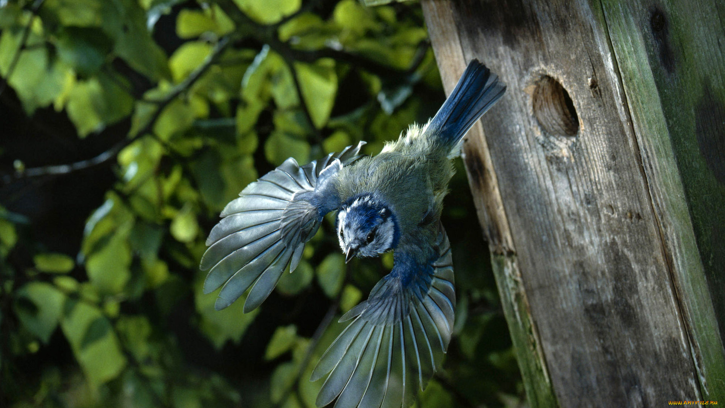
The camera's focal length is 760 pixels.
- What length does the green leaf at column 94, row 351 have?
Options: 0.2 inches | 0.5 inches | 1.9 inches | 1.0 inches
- 1.9 inches
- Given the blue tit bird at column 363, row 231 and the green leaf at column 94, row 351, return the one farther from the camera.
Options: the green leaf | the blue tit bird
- the green leaf
